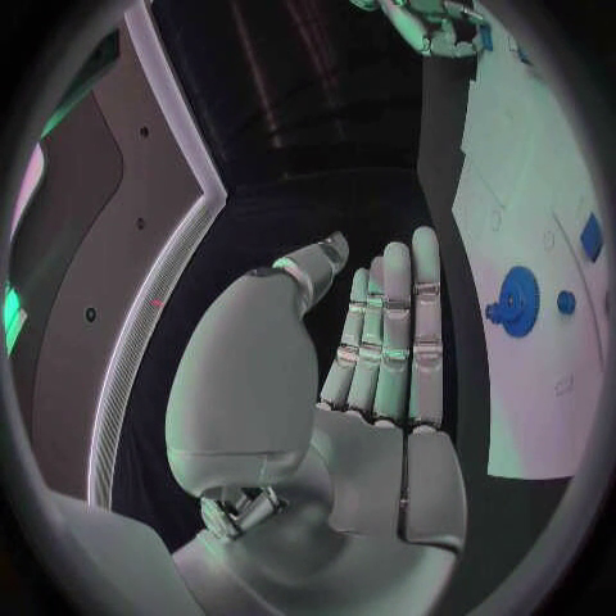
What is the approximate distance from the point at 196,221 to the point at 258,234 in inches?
25.05

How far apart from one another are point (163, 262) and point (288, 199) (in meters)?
0.952

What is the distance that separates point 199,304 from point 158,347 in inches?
17.08

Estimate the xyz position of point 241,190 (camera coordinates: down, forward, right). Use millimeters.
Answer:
(-800, 1270, -572)

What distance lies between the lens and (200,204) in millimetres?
1118

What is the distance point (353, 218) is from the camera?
0.752m

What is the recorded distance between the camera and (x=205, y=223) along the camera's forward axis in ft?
3.852

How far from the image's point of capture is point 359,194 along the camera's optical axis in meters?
0.806

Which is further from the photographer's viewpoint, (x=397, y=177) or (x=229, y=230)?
(x=229, y=230)

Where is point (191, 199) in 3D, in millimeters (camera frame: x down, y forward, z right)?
(-684, 1068, -918)

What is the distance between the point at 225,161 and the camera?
1.067 meters

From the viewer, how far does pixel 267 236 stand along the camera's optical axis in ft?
2.953

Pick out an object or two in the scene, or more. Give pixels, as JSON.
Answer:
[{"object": "board", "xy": [539, 180]}]

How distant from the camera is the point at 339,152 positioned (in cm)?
85.2

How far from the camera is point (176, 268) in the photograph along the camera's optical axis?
1.050m

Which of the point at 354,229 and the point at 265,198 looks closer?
the point at 354,229

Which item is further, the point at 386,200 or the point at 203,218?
the point at 203,218

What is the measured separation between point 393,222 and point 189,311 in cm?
114.6
